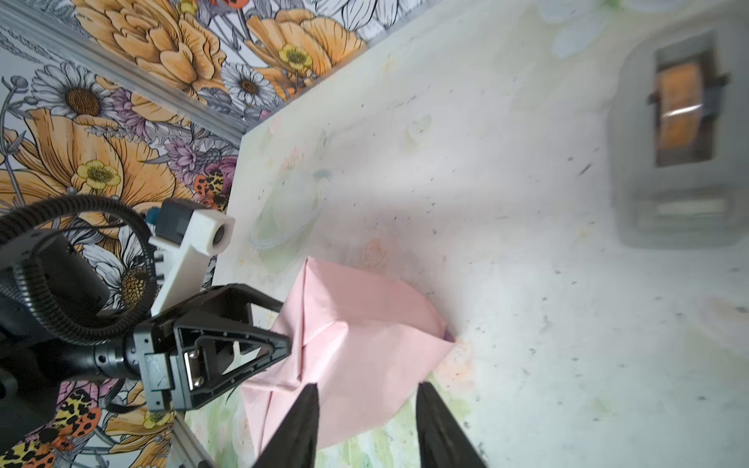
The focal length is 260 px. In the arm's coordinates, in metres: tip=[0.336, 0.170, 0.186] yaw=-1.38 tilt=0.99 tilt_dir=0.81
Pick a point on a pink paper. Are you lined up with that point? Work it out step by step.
Pink paper: pixel (365, 328)
Going straight down, the gripper lands at: (502, 357)
Gap right in the picture ≈ -0.058 m
Gap up in the picture ≈ 0.022 m
Picture right, in the arm's axes = (cos(yaw), sin(yaw)) = (cos(-1.38), sin(-1.38)) = (0.190, -0.982)
Picture up, in the arm's axes = (-sin(yaw), cos(yaw)) = (0.982, 0.190)
Move = gap right * picture right + gap up * picture up = -0.058 * (0.190, -0.982) + 0.022 * (0.982, 0.190) = (0.011, 0.061) m
New position = tip + move = (0.336, 0.170) + (0.011, 0.061) = (0.347, 0.231) m
Distance to move = sqrt(0.011^2 + 0.061^2) = 0.062 m
Lined up (within 0.02 m)? 0.062 >= 0.02, so no
